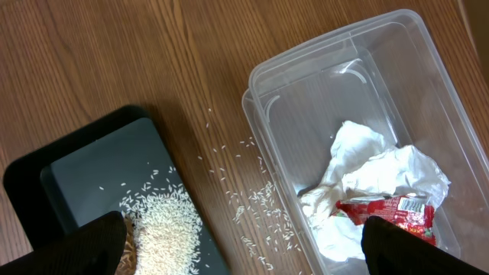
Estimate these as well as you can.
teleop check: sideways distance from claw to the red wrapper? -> Right: 18.8 cm.
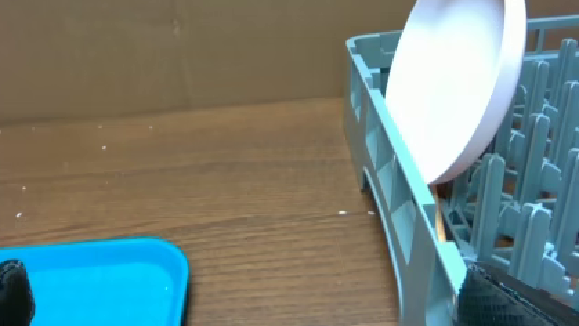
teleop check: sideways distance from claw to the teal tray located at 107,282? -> Left: 11.0 cm.
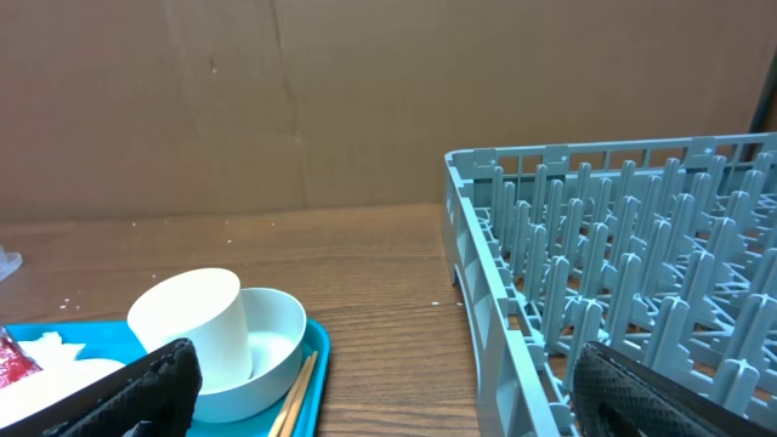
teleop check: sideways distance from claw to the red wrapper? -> Left: 31.3 cm.
